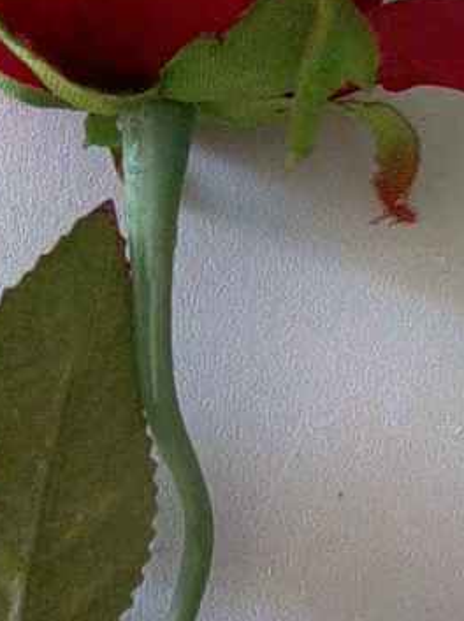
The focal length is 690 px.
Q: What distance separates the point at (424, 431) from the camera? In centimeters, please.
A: approx. 11.9 cm
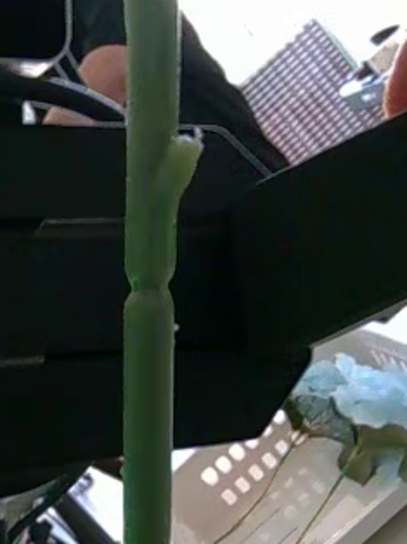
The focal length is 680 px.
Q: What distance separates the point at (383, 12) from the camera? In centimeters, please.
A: approx. 376.9 cm
